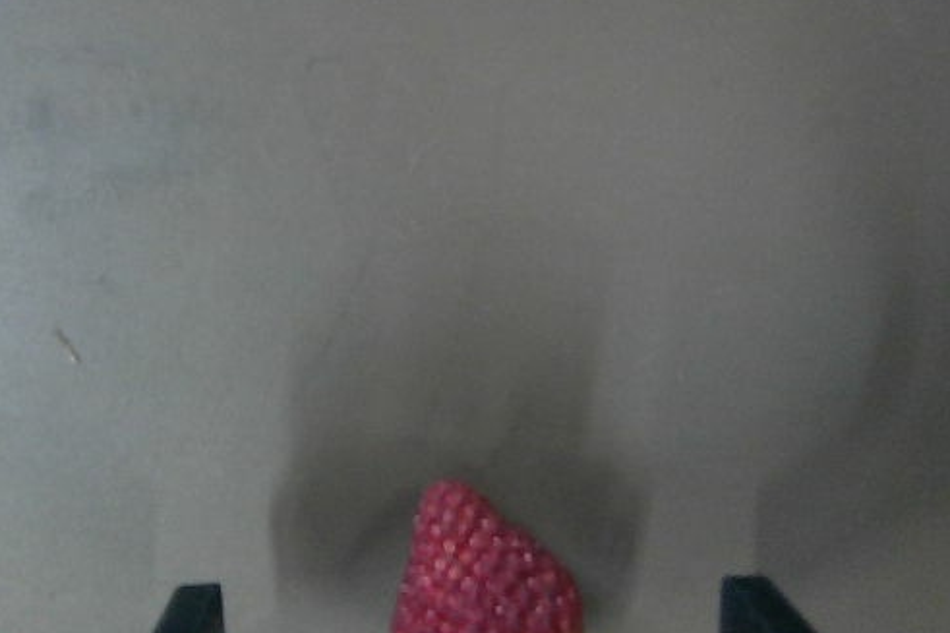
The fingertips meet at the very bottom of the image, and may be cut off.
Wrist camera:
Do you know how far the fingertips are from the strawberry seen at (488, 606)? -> 25 millimetres
